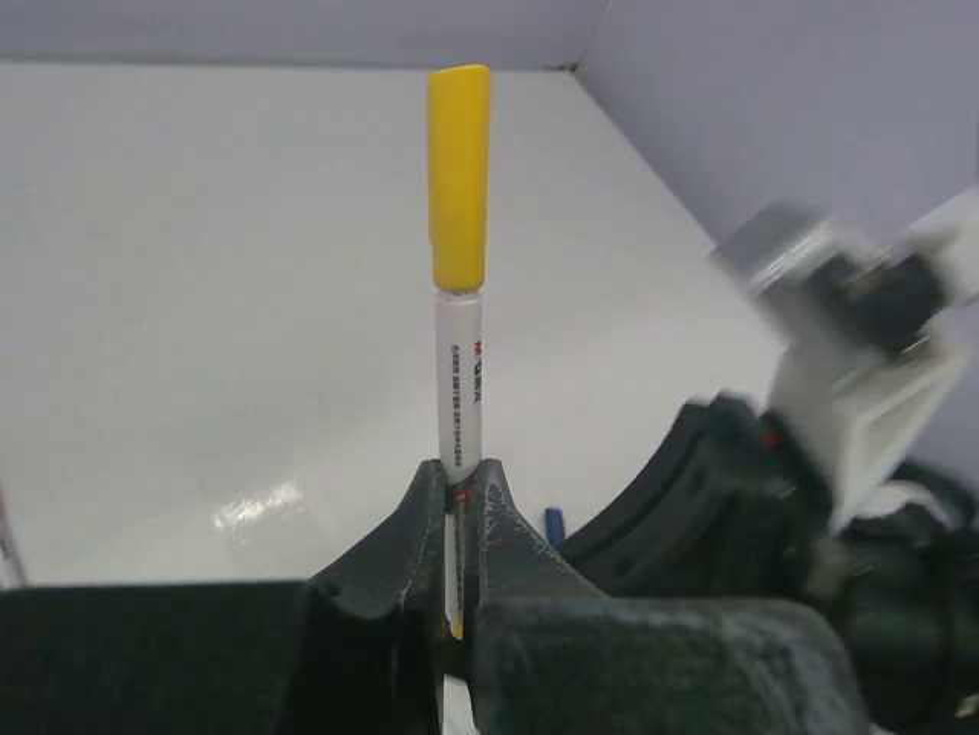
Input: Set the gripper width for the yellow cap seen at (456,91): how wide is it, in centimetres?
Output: 1.1
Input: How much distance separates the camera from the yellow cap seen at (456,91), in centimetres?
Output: 10.7
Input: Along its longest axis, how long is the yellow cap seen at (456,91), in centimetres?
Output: 4.1
